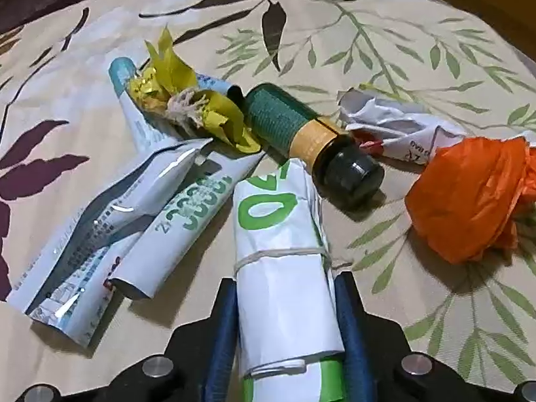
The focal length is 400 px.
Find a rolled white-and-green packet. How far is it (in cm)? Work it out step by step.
Location: (283, 275)
Edges: (238, 300), (332, 292)
Apparent span = sqrt((332 - 238)^2 + (300 - 292)^2) = 94 px
Real span ≈ 2.6 cm
Depth = focal length * real span / apparent span = 400 * 2.6 / 94 = 11.1 cm
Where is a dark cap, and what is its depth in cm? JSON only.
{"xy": [351, 175], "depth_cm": 14.7}
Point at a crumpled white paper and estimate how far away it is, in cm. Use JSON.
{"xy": [394, 131], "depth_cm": 16.1}
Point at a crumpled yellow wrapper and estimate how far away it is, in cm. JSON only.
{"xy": [185, 98], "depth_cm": 17.5}
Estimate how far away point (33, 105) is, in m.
0.23
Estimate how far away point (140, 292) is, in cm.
12.1
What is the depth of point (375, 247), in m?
0.14
